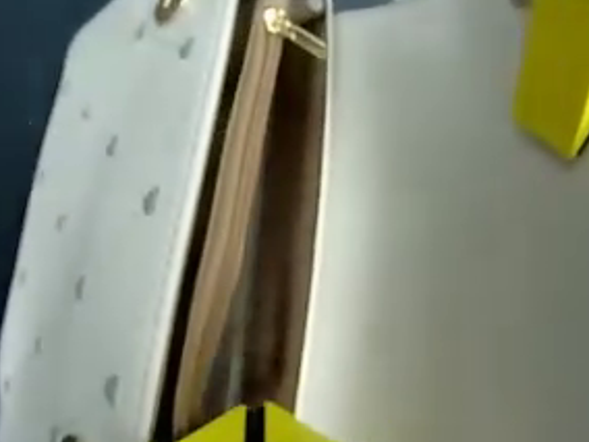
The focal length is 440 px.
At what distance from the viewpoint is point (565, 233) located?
9.4 cm

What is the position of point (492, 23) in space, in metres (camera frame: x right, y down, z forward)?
(0.059, -0.058, 0.112)

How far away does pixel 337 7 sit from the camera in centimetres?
37.0

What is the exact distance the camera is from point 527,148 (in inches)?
4.09

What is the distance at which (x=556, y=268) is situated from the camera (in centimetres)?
9.5

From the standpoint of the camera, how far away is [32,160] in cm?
19.3

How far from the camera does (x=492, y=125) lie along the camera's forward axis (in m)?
0.11

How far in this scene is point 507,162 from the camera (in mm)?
108

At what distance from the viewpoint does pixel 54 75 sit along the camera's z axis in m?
0.20

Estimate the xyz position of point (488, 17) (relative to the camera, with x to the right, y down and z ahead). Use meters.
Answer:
(0.059, -0.061, 0.113)

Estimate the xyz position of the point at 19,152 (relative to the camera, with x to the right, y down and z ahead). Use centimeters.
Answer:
(-13.7, -3.6, 18.9)

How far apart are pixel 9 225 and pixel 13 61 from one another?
0.292ft

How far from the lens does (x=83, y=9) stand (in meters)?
0.22

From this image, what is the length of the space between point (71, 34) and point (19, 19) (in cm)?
3.3
